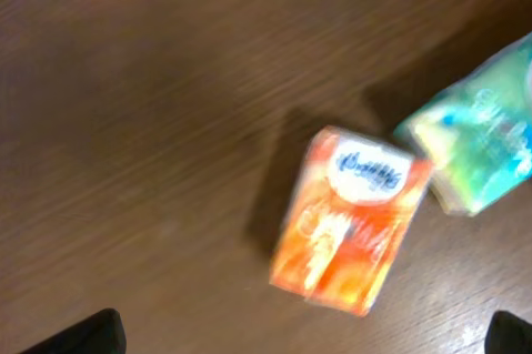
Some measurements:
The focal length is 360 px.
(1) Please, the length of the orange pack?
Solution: 77 mm
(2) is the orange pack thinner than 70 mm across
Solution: yes
